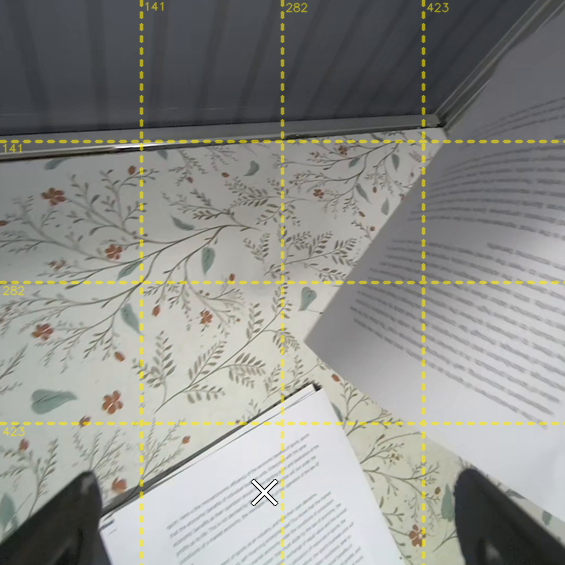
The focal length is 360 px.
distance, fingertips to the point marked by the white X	26cm
